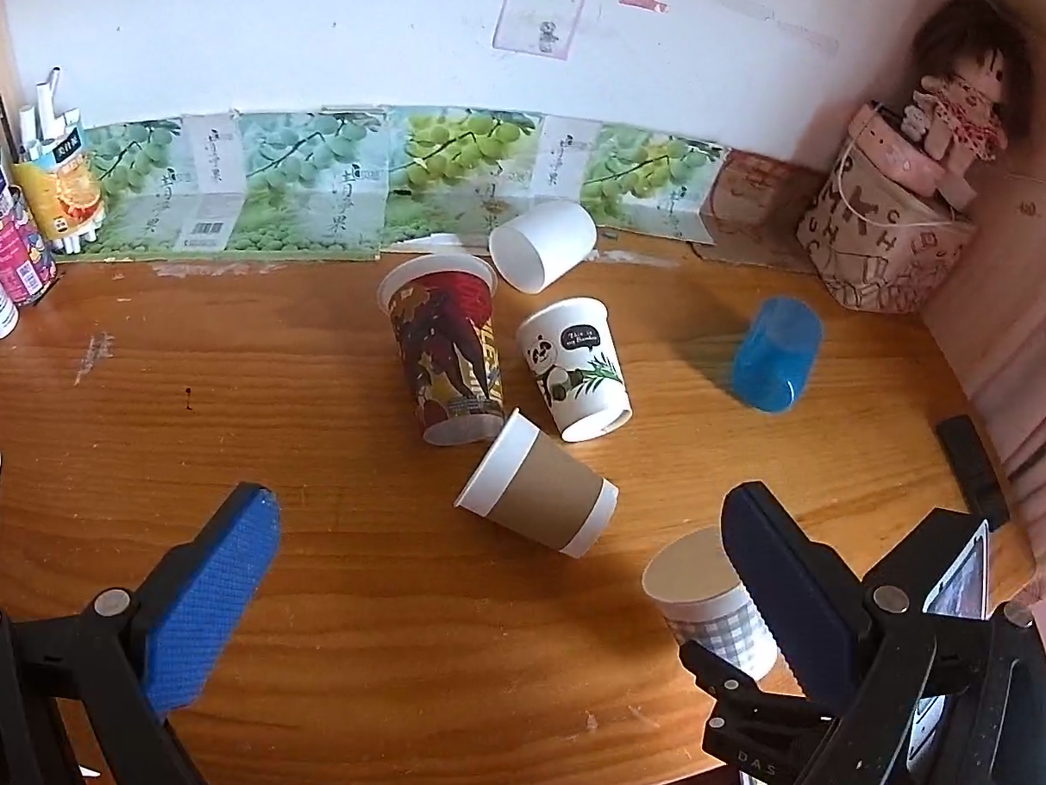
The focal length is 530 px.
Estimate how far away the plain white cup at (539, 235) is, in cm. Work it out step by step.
True size ≈ 6.2 cm
Edge pixels: (526, 212), (562, 274)
Size in pixels = √((562 − 526)² + (274 − 212)²) = 72 px
Depth = focal length × true size ÷ size in pixels = 530 × 6.2 ÷ 72 = 45.6 cm
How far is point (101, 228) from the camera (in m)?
0.452
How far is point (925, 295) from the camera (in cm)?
54.0
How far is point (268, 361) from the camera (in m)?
0.386
